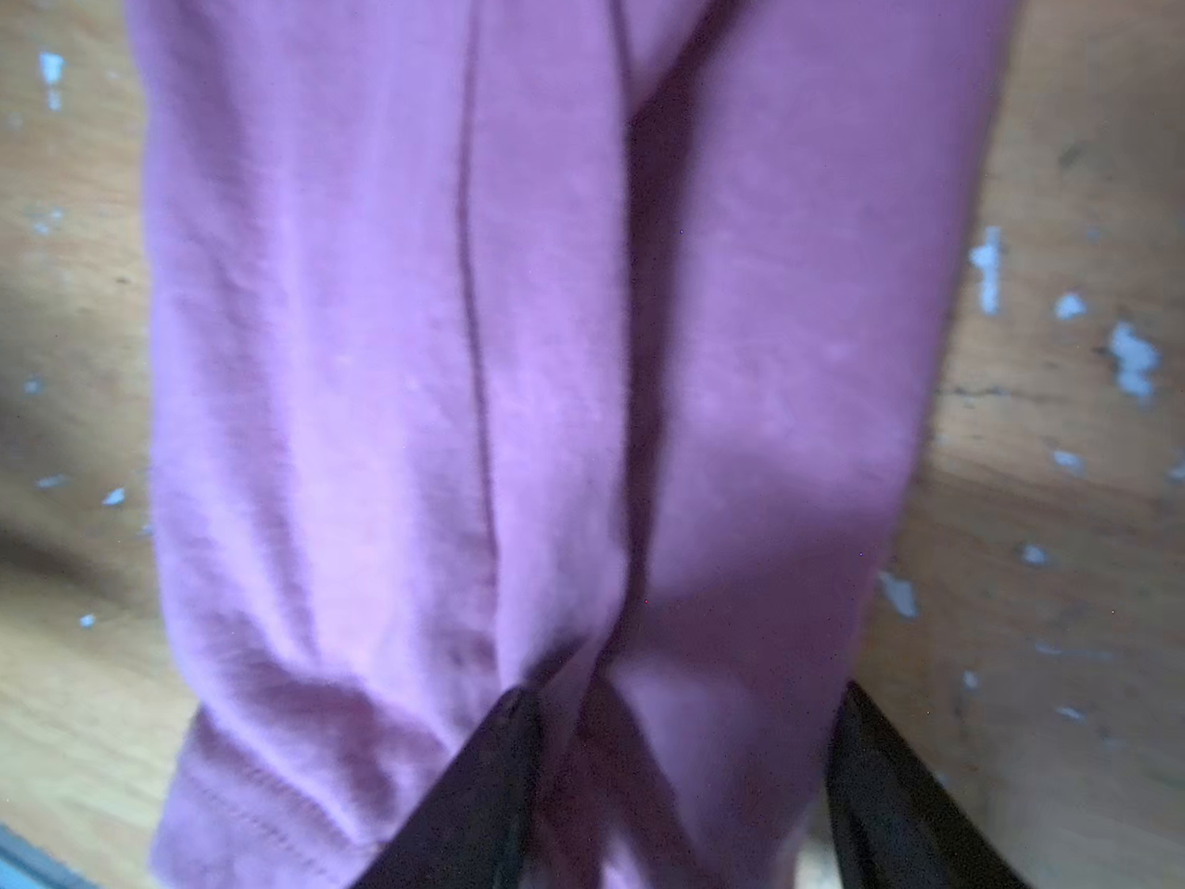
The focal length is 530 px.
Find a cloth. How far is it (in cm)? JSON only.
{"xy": [558, 199], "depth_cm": 7.8}
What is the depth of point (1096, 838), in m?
0.089
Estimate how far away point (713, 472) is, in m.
0.092
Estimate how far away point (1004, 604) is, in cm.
8.9
